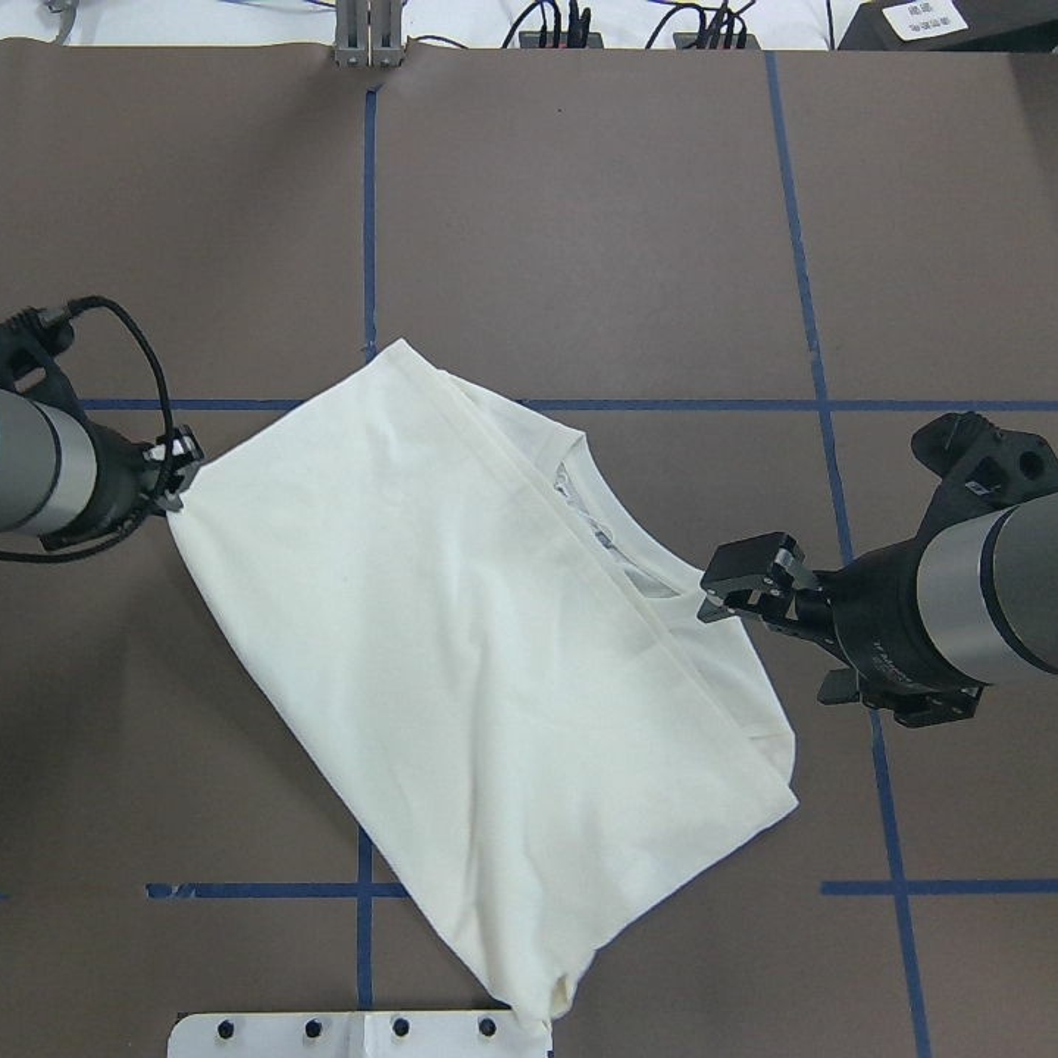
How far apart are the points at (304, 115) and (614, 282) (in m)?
0.351
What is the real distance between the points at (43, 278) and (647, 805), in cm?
69.1
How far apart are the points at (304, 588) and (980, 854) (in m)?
0.547
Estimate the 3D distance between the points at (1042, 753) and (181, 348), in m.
0.779
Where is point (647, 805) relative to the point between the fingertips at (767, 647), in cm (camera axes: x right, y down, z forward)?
-4.5, 13.2, 12.2
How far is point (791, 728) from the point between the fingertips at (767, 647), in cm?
18.8
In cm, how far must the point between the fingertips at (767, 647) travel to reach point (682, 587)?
20.3
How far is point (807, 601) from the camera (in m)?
0.541
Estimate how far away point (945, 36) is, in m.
1.096
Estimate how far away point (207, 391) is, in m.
0.899
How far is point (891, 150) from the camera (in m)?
1.000
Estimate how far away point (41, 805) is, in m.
0.775
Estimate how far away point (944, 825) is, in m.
0.784
